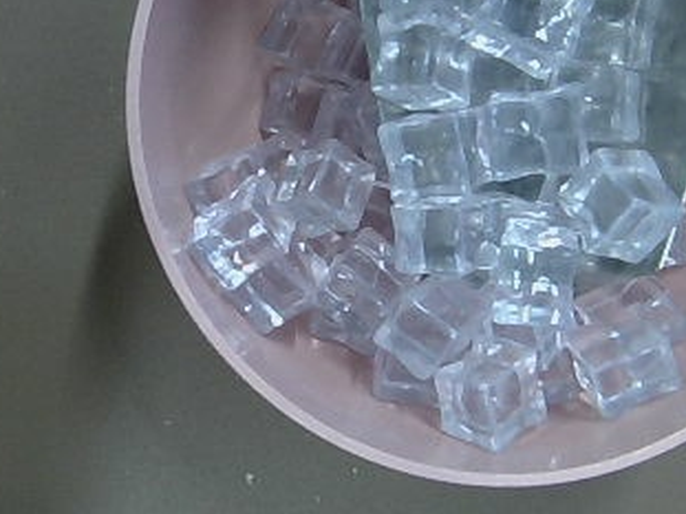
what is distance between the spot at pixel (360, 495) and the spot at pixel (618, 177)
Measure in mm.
148 mm

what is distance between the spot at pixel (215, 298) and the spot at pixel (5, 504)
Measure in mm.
127 mm

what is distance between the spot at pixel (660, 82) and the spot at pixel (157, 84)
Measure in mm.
138 mm

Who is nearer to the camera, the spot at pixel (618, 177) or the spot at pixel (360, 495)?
The spot at pixel (618, 177)

